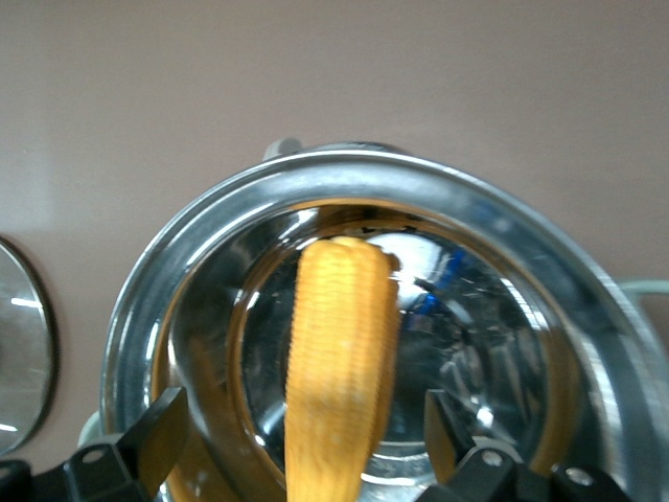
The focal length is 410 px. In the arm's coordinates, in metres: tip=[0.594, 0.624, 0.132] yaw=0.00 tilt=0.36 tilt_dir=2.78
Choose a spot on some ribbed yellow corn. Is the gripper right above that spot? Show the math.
Ribbed yellow corn: pixel (341, 356)
Where the gripper would land: (333, 380)
Offset right in the picture ≈ 0.004 m
Offset up in the picture ≈ 0.011 m
Picture right, in the arm's axes = (cos(yaw), sin(yaw)) = (cos(0.00), sin(0.00)) = (1.000, 0.000)
Picture up, in the arm's axes = (-sin(yaw), cos(yaw)) = (0.000, 1.000)
Move = offset right × picture right + offset up × picture up = 0.004 × (1.000, 0.000) + 0.011 × (0.000, 1.000) = (0.004, 0.011) m
Goal = tip + move = (0.594, 0.624) + (0.004, 0.011) = (0.598, 0.635) m
Distance to move = √(0.004² + 0.011²) = 0.012 m
Lined up (within 0.02 m)? 0.012 < 0.02, so yes
